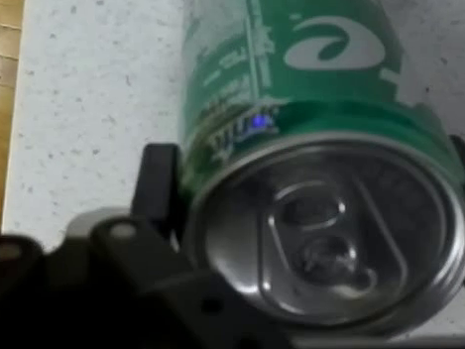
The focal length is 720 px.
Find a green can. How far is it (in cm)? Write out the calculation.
Position in the image: (322, 177)
Edge pixels: (181, 134), (446, 134)
Size in pixels = 446 - 181 = 265 px
Actual size ~ 5.2 cm
Depth = focal length * actual size / size in pixels = 720 * 5.2 / 265 = 14.1 cm
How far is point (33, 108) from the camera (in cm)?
24.9
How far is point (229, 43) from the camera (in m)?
0.162
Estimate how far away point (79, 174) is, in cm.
26.4
